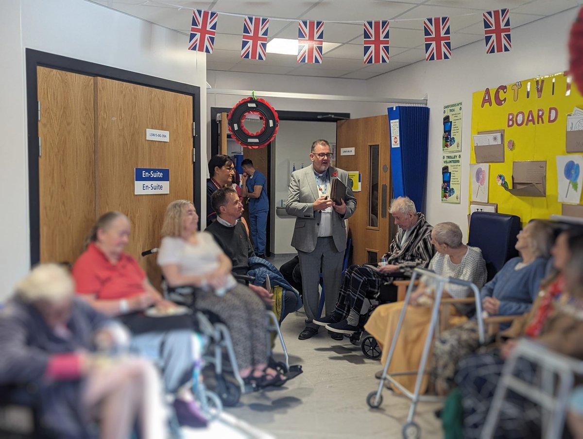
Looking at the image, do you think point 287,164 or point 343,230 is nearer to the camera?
point 343,230

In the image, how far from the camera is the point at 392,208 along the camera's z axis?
14.8 feet

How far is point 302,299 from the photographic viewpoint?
17.1 feet

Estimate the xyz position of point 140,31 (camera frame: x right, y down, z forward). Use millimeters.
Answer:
(-1171, -1458, 4293)

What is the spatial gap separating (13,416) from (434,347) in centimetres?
206

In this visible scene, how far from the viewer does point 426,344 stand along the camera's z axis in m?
2.96

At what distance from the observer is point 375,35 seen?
4285 millimetres

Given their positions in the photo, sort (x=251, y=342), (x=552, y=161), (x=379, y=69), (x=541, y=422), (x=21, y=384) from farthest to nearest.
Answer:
(x=379, y=69) → (x=552, y=161) → (x=251, y=342) → (x=541, y=422) → (x=21, y=384)

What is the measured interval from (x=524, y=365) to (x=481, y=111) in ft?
10.8

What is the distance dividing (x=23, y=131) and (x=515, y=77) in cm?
381

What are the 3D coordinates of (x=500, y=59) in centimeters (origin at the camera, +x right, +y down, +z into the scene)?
(182, -140, 482)

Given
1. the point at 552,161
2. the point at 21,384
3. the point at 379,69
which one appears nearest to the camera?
the point at 21,384

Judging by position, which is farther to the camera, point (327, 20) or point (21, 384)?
point (327, 20)

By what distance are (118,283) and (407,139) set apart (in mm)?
3752

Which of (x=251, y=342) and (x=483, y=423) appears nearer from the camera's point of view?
(x=483, y=423)

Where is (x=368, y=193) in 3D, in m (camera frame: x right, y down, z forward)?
(0.90, -0.30, 6.39)

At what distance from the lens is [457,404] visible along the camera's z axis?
2535mm

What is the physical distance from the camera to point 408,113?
575 centimetres

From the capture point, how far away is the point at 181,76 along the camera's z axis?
466 cm

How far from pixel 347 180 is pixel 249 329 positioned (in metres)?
2.31

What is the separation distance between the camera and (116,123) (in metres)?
4.05

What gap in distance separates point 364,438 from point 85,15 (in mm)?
3298

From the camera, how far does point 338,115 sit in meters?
7.29
